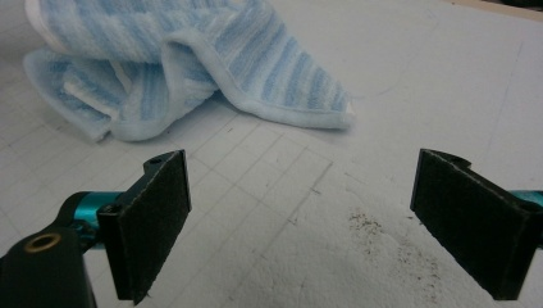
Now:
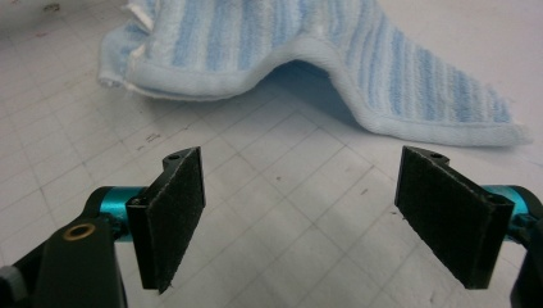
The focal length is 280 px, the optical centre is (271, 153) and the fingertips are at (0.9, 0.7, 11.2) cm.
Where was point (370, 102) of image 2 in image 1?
[244, 86]
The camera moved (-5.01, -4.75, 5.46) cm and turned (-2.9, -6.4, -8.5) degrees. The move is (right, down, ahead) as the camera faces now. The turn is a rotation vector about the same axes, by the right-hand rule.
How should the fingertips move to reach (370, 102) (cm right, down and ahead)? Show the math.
Same point in image 1: (244, 86)
Lens distortion: small
Corrected for the turn = (244, 86) rotated by (2.9, 6.4, 8.5) degrees = (286, 70)
Disparity in x = 286 − 370 = -84 px
Pixels from centre = 286 − 271 = 15 px
Depth = (focal length × move right − pixels from centre × move ahead) ÷ disparity = (280 × (-5.01) − 15 × 5.46) ÷ (-84) = (-1402.8 − 81.9) ÷ (-84) = -1484.7 ÷ (-84) = 17.7 cm
Right of the camera = (x − centre x) × depth ÷ focal length = (370 − 271) × 17.7 ÷ 280 = 6.3 cm
Down from the camera = (y − centre y) × depth ÷ focal length = (102 − 153) × 17.7 ÷ 280 = -3.2 cm
From the fingertips = (right, down, depth) − fingertips = (6.3, -3.2, 17.7) − (0.9, 0.7, 11.2) = (5.4, -3.9, 6.5) cm
Would closing now pinch that exact spot? no
